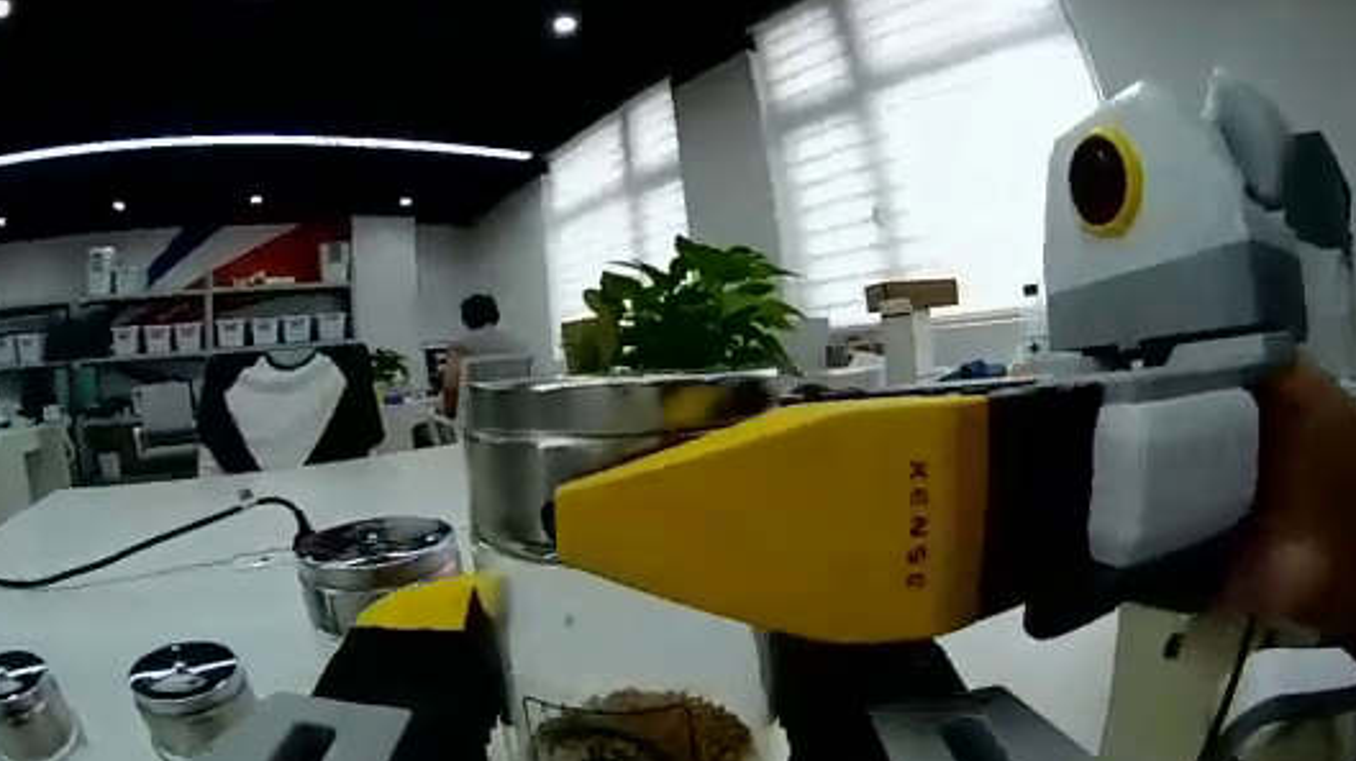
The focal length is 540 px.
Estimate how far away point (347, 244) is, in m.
4.607
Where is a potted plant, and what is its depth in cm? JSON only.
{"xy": [701, 313], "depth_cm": 85.1}
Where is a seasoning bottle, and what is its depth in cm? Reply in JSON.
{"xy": [636, 690], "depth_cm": 6.8}
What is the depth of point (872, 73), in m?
2.151
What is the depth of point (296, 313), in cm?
423.2
